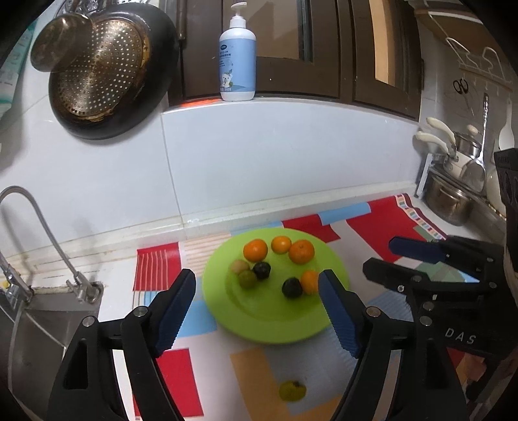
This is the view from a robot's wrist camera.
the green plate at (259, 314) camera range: 0.244 m
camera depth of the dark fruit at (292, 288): 0.251 m
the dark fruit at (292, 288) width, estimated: 0.027 m
